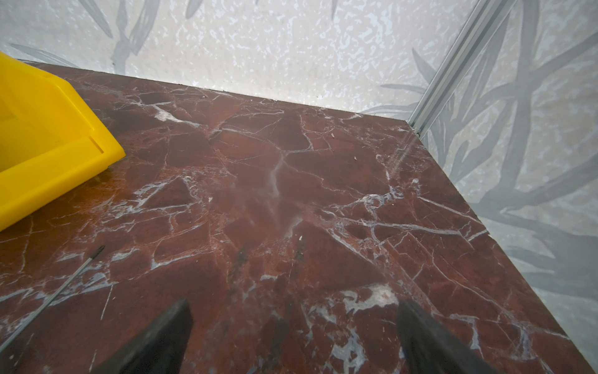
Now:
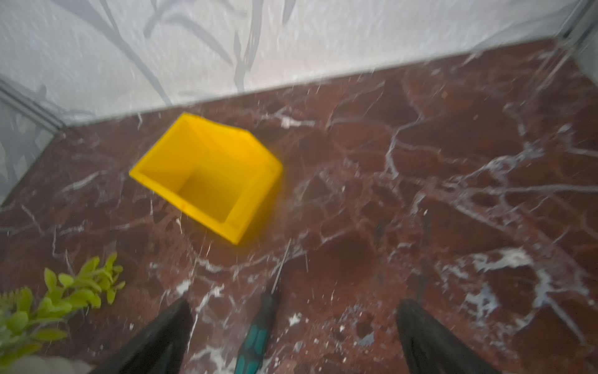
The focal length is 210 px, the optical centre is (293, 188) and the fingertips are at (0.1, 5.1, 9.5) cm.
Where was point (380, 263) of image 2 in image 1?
[231, 302]
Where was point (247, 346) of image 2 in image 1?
out of view
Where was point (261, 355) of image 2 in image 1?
out of view
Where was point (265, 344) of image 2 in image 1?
out of view
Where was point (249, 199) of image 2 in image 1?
[29, 178]
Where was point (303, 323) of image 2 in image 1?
out of view
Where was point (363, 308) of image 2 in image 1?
out of view
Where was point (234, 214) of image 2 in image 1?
out of view
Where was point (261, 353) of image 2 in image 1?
out of view
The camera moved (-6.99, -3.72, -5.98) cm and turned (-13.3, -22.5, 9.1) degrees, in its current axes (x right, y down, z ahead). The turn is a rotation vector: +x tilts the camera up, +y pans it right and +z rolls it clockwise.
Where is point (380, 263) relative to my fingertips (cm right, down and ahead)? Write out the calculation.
Match in image 1: (231, 302)
Lens distortion: small
Without the rotation = (231, 302) rotated by (13.3, 22.5, -9.1) degrees = (330, 244)
Parallax in x = 330 - 380 = -50 px
Pixels from centre = 330 - 293 = 37 px
Depth = (focal length × move right - pixels from centre × move ahead) / parallax = (210 × (-6.99) - 37 × (-5.98)) / (-50) = (-1467.9 - (-221.26)) / (-50) = -1246.64 / (-50) = 24.9 cm
Right of the camera ≈ 10.3 cm
Down from the camera ≈ 8.3 cm
From the fingertips = (right, down, depth) - fingertips = (10.3, 8.3, 24.9) - (0.1, 5.1, 9.5) = (10.2, 3.2, 15.4) cm
If I closed now, would that point be between the fingertips? no
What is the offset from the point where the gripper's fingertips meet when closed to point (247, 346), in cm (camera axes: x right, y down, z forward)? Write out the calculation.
Match in image 1: out of view, so can't triangulate
Estimated depth ≈ 21.2 cm
Right of the camera ≈ -4.7 cm
Down from the camera ≈ 14.9 cm
From the fingertips = (right, down, depth) - fingertips = (-4.7, 14.9, 21.2) - (0.1, 5.1, 9.5) = (-4.8, 9.8, 11.7) cm
If I closed now, would that point be between the fingertips? no
